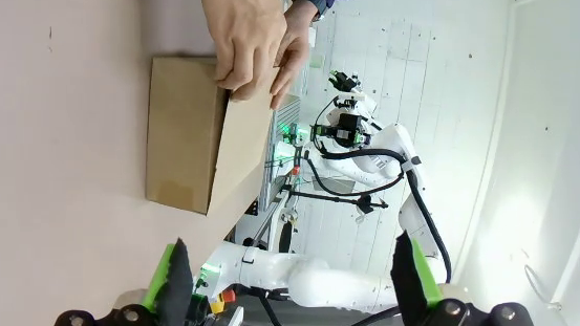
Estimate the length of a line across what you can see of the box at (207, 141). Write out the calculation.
Real span ≈ 17.6 cm
Edge pixels: (202, 213), (213, 62)
Span in the image = √((213 − 202)² + (213 − 62)²) = 151 px
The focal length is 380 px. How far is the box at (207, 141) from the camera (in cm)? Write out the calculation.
Distance = focal length × real span / span in the image = 380 × 17.6 / 151 = 44.3 cm
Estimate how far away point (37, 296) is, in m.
0.271
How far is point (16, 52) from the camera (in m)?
0.231
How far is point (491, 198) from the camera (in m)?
2.957
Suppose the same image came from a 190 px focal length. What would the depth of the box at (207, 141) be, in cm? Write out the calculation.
Distance = focal length × real span / span in the image = 190 × 17.6 / 151 = 22.1 cm
